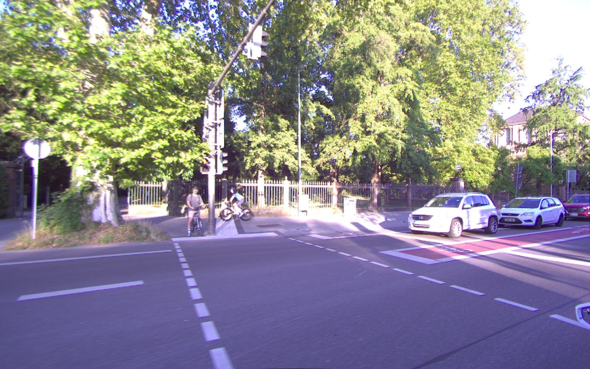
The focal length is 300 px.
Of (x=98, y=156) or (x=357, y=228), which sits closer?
(x=98, y=156)

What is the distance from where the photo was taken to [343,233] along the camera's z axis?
12090 mm

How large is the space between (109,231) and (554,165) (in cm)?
4756

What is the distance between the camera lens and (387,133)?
21005 millimetres

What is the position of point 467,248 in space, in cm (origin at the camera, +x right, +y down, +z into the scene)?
(463, 163, 825)

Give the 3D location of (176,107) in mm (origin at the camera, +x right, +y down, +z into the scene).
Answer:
(-3938, -2488, 9883)

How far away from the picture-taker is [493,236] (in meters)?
10.8

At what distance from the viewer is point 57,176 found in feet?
95.3

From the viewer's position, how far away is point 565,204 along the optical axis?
19.3 metres

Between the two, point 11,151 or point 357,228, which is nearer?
point 357,228

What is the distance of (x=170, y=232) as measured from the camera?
11210 mm

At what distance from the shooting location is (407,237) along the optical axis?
10.6 meters

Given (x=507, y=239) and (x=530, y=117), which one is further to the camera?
(x=530, y=117)

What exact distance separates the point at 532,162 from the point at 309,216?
34382mm

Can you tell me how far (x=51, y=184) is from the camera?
28.0 metres

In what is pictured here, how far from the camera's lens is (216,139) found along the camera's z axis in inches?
469

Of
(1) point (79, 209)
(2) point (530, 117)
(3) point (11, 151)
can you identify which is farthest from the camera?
(2) point (530, 117)

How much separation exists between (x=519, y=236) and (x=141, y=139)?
43.9ft

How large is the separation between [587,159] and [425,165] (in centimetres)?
3409

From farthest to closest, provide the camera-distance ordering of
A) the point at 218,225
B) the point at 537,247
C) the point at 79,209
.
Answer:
the point at 218,225 > the point at 79,209 > the point at 537,247

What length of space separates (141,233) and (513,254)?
1092 centimetres

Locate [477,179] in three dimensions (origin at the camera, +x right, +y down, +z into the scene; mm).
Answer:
(15662, -619, 26372)

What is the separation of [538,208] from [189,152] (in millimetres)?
16060
